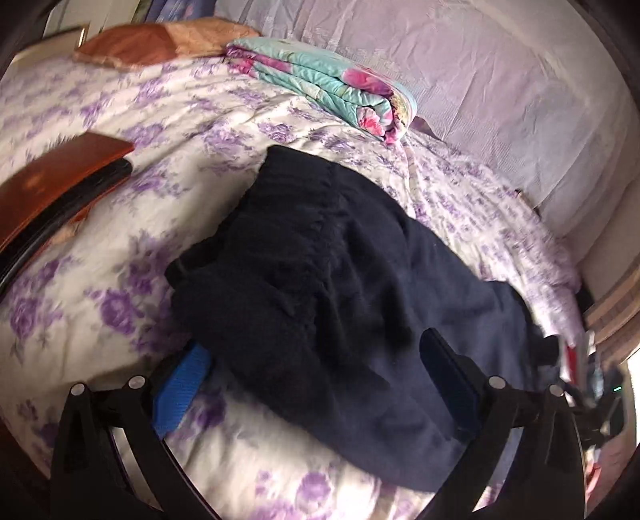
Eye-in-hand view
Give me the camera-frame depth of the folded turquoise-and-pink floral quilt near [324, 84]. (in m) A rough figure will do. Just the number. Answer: 0.39
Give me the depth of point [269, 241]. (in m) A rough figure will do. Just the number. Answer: 0.09
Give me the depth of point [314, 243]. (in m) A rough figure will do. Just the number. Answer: 0.10
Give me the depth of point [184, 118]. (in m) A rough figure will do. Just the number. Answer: 0.19
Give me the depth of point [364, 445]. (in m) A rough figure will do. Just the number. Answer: 0.08
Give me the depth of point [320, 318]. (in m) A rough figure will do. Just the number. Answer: 0.09
